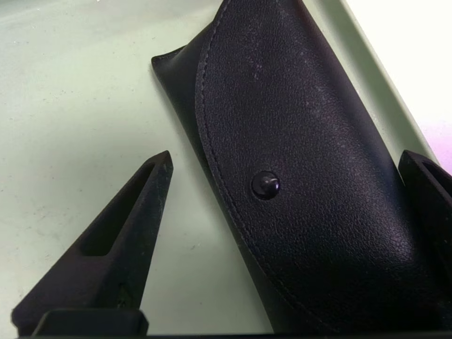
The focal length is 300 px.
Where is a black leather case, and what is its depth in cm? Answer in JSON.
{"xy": [348, 274], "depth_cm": 10.0}
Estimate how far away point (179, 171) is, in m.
0.141
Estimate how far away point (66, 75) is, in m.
0.151
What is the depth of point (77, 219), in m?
0.134
